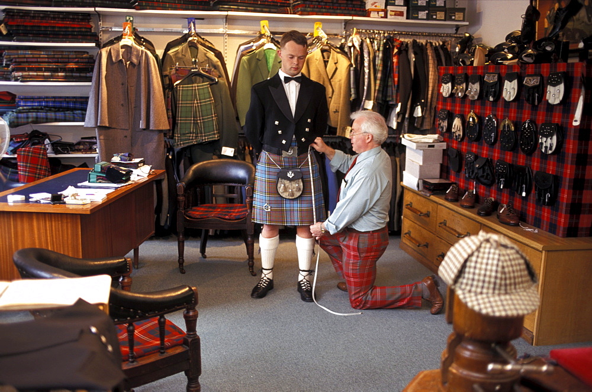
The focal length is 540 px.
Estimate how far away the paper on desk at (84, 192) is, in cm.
316.0
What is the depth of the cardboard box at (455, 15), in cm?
540.2
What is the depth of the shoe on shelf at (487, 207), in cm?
352.1
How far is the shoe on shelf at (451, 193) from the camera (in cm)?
396.7
